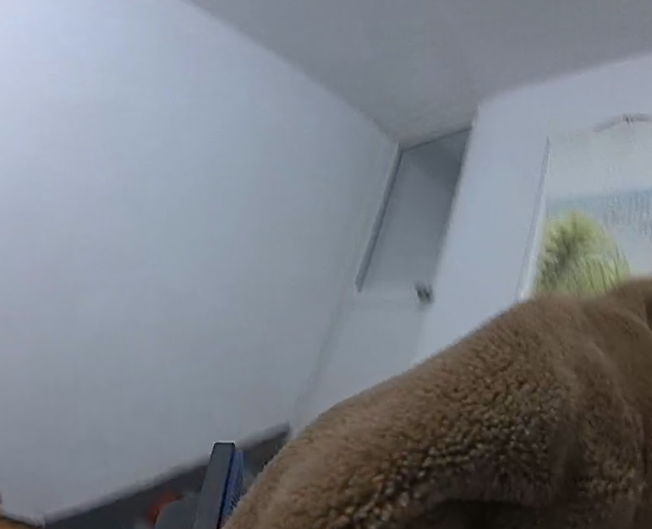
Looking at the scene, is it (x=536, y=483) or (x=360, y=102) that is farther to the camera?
(x=360, y=102)

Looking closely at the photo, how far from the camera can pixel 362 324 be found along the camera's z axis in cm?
276.9

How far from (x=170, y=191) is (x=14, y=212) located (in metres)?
0.749

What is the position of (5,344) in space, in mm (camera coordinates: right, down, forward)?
(-1356, 312, 1890)

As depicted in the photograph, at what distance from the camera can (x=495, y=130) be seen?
248.0cm

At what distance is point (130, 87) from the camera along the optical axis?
2315 millimetres

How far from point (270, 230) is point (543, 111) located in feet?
4.946

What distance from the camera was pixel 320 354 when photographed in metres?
2.834

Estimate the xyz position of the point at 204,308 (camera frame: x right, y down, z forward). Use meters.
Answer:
(-0.587, 0.211, 2.459)

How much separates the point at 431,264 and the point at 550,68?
118.4 cm

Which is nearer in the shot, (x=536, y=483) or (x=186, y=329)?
(x=536, y=483)

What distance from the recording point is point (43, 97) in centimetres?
206.1

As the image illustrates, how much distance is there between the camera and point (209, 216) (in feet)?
8.244

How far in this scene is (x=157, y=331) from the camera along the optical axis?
90.96 inches

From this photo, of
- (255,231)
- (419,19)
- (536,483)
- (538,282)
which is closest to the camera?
(536,483)

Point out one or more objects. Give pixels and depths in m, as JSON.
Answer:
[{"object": "brown fleece garment", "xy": [459, 451], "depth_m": 0.072}]

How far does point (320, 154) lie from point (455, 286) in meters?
1.148

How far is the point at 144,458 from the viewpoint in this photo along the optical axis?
86.51 inches
